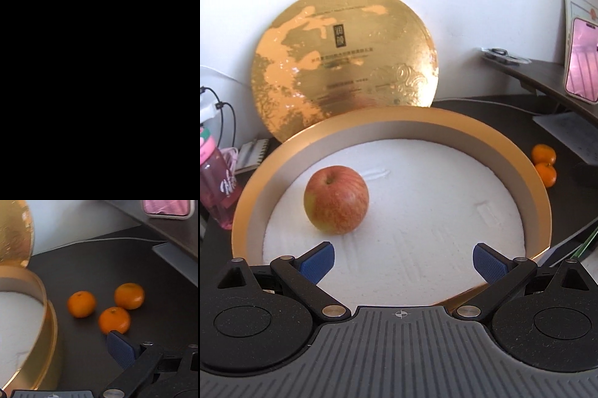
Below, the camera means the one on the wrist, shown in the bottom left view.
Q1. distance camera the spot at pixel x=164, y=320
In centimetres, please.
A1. 31.8 centimeters.

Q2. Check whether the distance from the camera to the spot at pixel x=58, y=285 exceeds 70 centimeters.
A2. nope

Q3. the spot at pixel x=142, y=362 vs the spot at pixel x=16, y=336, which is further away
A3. The spot at pixel x=16, y=336 is further away.

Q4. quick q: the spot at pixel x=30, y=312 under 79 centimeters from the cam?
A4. yep

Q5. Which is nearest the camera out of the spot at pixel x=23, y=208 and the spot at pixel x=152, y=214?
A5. The nearer one is the spot at pixel x=152, y=214.

